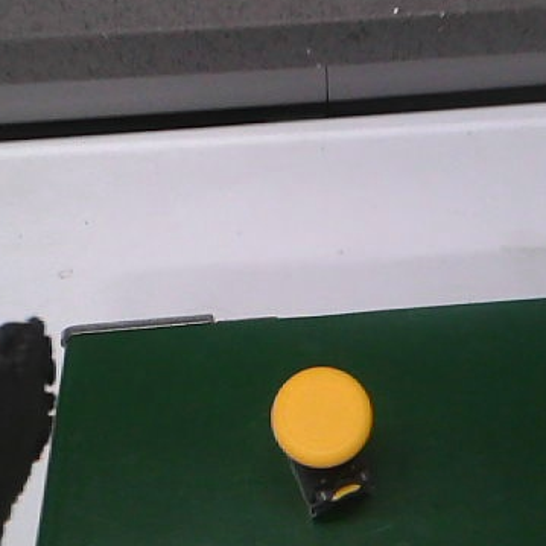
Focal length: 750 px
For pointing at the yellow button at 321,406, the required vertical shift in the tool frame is down.
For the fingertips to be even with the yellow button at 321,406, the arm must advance 164 mm.
